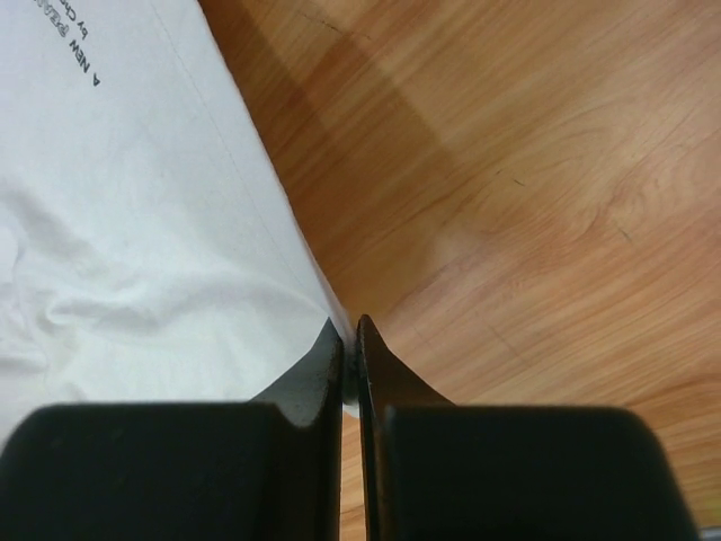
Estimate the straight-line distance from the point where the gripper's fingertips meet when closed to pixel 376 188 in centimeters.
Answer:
6.0

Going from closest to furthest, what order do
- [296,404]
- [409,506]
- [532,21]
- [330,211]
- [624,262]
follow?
[409,506] < [296,404] < [532,21] < [624,262] < [330,211]

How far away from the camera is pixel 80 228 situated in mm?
229

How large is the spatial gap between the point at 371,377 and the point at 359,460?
0.597ft

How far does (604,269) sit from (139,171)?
0.664ft

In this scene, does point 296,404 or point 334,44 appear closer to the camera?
point 296,404

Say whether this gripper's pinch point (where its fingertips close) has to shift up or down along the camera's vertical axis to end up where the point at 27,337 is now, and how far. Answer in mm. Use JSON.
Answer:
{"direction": "down", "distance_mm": 25}

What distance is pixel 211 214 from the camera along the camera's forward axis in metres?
0.197

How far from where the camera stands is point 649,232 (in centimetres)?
14.9

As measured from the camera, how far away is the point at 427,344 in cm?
20.1

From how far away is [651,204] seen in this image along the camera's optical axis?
0.145 m

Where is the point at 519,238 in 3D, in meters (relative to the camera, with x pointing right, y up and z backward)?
(0.062, 0.011, -0.165)

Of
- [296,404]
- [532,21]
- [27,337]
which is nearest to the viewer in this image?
[296,404]

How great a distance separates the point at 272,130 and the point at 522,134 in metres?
0.098

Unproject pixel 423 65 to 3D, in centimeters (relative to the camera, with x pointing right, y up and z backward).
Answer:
(2.3, 7.0, -15.1)

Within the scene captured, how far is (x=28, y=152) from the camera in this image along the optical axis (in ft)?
0.728

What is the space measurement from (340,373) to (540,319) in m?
0.107

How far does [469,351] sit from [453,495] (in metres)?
0.172

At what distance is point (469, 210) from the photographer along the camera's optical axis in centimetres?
16.7

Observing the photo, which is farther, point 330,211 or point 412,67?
point 330,211

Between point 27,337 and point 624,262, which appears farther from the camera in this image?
point 27,337

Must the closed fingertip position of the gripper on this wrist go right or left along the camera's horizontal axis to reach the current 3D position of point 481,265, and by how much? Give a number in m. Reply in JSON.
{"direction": "right", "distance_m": 0.052}

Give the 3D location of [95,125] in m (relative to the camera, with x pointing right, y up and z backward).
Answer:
(-0.121, 0.066, -0.201)

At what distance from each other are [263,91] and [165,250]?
3.65 inches

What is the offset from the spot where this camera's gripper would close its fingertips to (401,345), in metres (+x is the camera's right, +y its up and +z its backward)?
(0.023, -0.016, -0.058)

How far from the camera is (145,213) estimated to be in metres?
0.210

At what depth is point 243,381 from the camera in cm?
23.3
